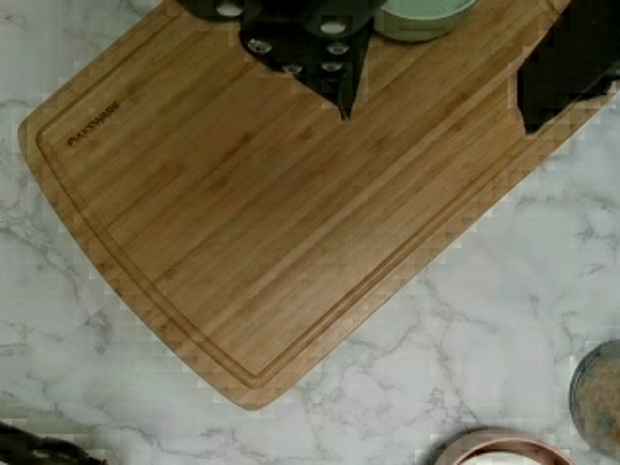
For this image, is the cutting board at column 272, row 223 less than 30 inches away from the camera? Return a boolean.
True
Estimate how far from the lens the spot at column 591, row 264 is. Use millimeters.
About 475 millimeters.
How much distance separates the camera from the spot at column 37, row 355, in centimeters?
About 47.6 centimeters.
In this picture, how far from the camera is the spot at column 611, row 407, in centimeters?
About 40.0 centimeters.
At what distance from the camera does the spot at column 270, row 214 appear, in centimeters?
About 47.0 centimeters.
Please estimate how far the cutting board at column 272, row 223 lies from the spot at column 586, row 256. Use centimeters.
About 25.2 centimeters.
